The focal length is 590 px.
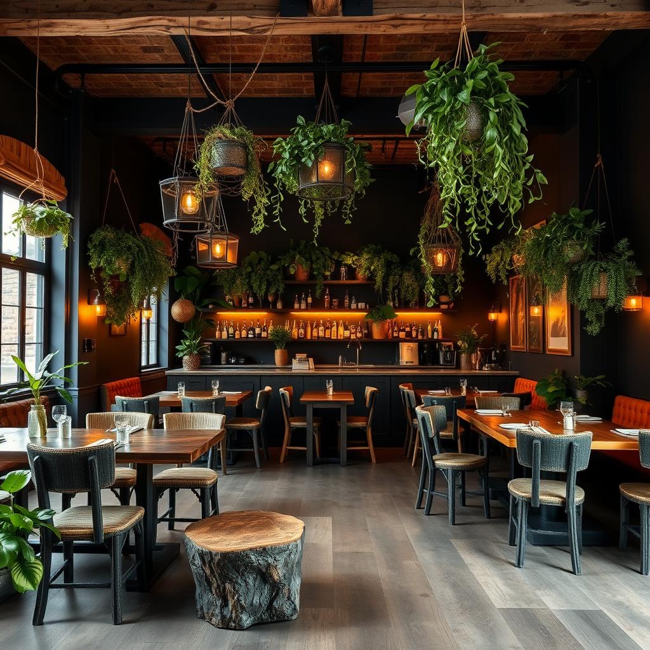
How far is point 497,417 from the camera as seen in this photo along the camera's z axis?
5.20 metres

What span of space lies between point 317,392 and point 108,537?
4.61m

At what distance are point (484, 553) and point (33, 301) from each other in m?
5.11

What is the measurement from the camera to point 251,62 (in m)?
6.22

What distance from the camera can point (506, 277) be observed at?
29.7 ft

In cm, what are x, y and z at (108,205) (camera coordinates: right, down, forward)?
(-276, -152, 754)

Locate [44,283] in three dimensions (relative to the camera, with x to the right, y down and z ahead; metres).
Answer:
(-3.08, -0.46, 6.49)

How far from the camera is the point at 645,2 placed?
4426mm

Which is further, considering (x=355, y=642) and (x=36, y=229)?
(x=36, y=229)

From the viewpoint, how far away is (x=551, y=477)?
482 cm

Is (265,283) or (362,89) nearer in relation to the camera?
(362,89)

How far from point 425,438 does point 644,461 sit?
5.62 ft

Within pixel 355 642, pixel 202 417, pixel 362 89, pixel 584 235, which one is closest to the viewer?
pixel 355 642

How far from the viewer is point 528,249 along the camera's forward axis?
601 cm

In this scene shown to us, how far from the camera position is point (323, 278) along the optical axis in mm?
9711

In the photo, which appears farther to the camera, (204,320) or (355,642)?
(204,320)

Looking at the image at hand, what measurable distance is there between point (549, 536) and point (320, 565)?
1743 millimetres

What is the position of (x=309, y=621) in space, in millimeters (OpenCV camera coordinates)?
(-83, 1584, 3164)

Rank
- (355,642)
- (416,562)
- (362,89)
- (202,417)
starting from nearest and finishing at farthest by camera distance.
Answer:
1. (355,642)
2. (416,562)
3. (202,417)
4. (362,89)

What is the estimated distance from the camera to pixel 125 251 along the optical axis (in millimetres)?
6789

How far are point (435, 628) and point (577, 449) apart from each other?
155cm

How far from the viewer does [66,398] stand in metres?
5.95

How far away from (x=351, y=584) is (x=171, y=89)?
228 inches
